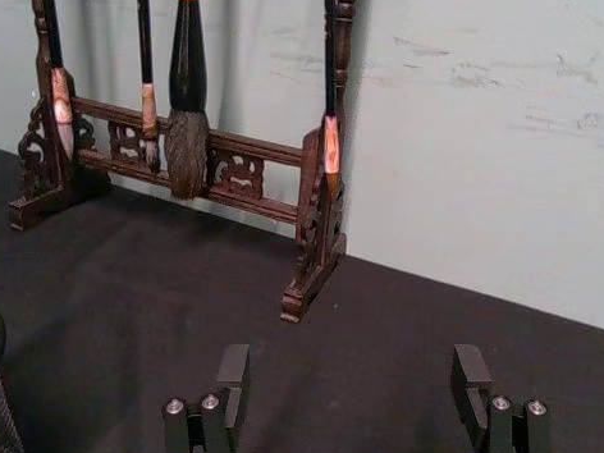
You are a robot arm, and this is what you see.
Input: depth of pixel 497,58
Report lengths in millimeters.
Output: 318 millimeters.
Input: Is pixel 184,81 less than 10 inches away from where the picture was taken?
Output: No.
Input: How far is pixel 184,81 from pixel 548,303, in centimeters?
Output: 30.8 centimeters.
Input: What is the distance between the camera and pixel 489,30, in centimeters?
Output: 31.3 centimeters.
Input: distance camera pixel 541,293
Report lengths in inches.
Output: 14.7 inches.
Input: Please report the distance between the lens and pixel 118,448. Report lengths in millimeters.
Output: 262 millimeters.
